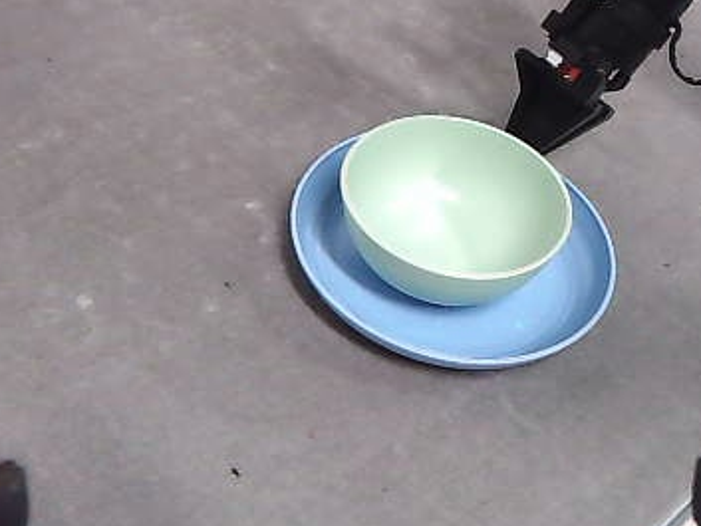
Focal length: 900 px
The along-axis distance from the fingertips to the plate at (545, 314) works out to 381 millimeters.
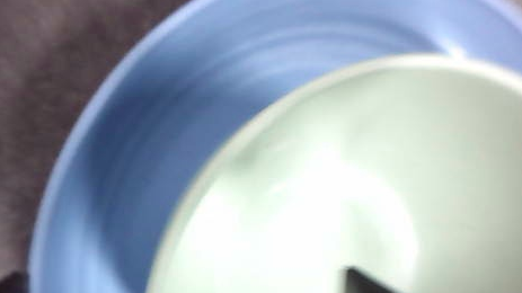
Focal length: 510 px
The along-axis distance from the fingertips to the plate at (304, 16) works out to 63 millimeters.
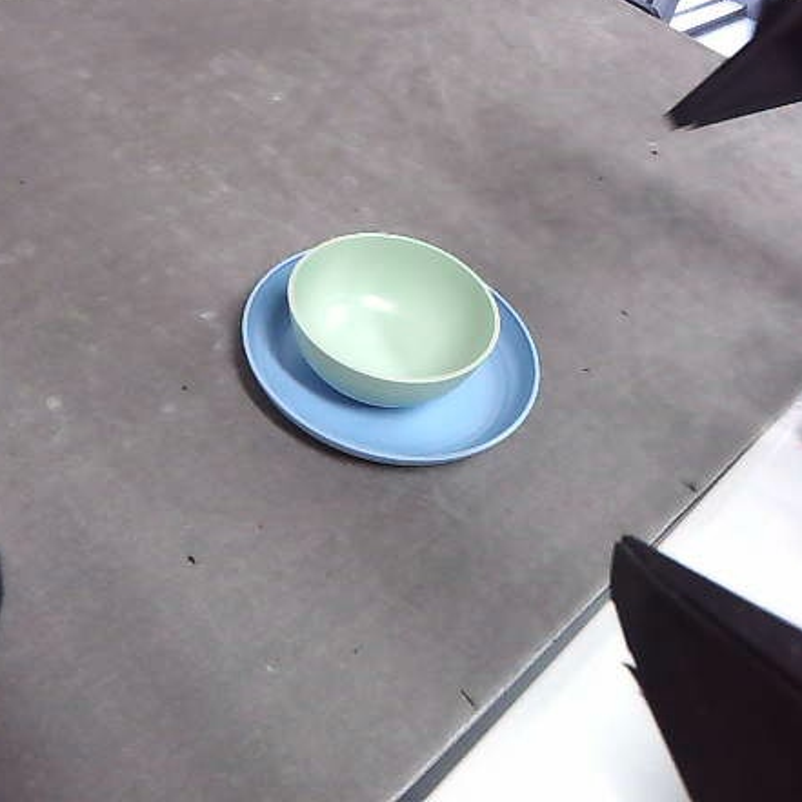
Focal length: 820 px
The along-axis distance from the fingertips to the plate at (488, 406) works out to 388 millimeters.
